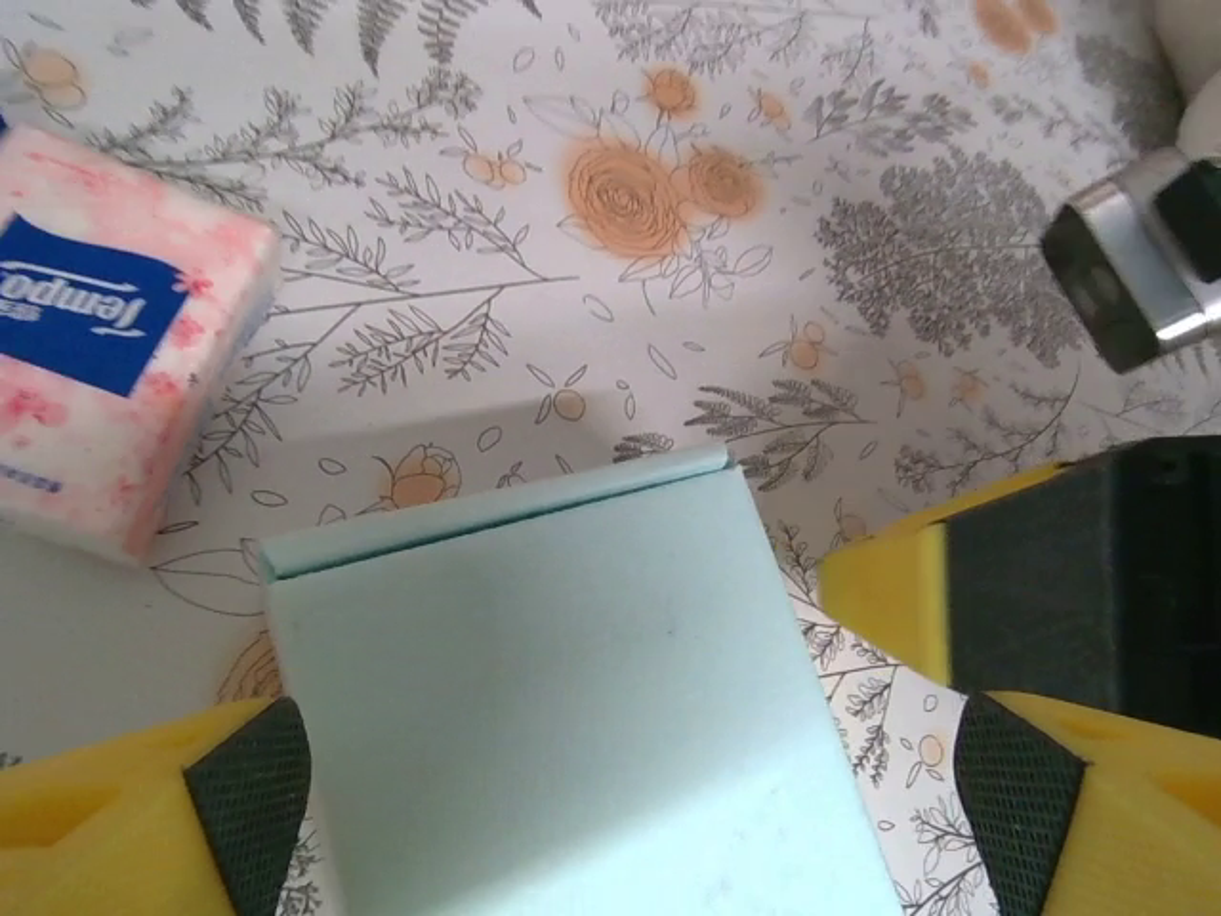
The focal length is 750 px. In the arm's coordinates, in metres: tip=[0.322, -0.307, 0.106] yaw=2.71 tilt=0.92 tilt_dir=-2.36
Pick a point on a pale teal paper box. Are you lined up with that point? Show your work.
Pale teal paper box: at (554, 682)
Where the gripper would land if it went straight down: (524, 741)
Error right in the image: about 0.005 m
Error up in the image: about 0.010 m
Image right, in the arm's axes = (cos(yaw), sin(yaw)) = (cos(2.71), sin(2.71)) = (-0.908, 0.418)
Image up, in the arm's axes = (-sin(yaw), cos(yaw)) = (-0.418, -0.908)
Move = error right * image right + error up * image up = 0.005 * (-0.908, 0.418) + 0.010 * (-0.418, -0.908) = (-0.009, -0.007) m
Target = tip + move = (0.322, -0.307) + (-0.009, -0.007) = (0.313, -0.314) m
Distance to move = sqrt((-0.009)^2 + (-0.007)^2) = 0.011 m
Lined up (within 0.02 m)? 0.011 < 0.02, so yes
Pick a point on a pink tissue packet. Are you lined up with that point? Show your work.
Pink tissue packet: at (138, 285)
Where the gripper would land if it went straight down: (524, 741)
Error right in the image: about -0.078 m
Error up in the image: about 0.083 m
Image right, in the arm's axes = (cos(yaw), sin(yaw)) = (cos(2.71), sin(2.71)) = (-0.908, 0.418)
Image up, in the arm's axes = (-sin(yaw), cos(yaw)) = (-0.418, -0.908)
Move = error right * image right + error up * image up = -0.078 * (-0.908, 0.418) + 0.083 * (-0.418, -0.908) = (0.036, -0.108) m
Target = tip + move = (0.322, -0.307) + (0.036, -0.108) = (0.358, -0.415) m
Distance to move = sqrt(0.036^2 + (-0.108)^2) = 0.114 m
Lined up (within 0.02 m)? 0.114 >= 0.02, so no
